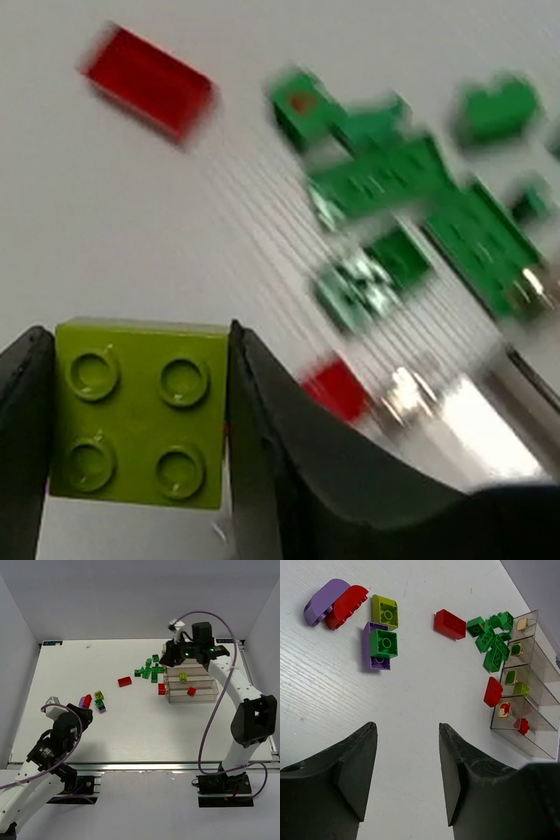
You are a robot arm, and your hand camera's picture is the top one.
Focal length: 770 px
- Range to the yellow-green brick at column 140, row 423? Give it in cm. Round it. Leave out the unit.
= 13
- How far is the spot at pixel column 421, row 325 from where the picture was taken? Give it in cm. Round it. Leave out the unit.
= 37
- Depth of the spot at pixel column 234, row 317 from the viewer? Give it in cm. Round it. Leave out the unit.
= 37
- Report the depth value at the spot at pixel column 93, row 356. Give it in cm. Round it. Leave out the unit.
= 13
- If I'm looking through this camera, how far away is the spot at pixel column 435, row 250? Give it in cm. Round it. Leave out the unit.
= 37
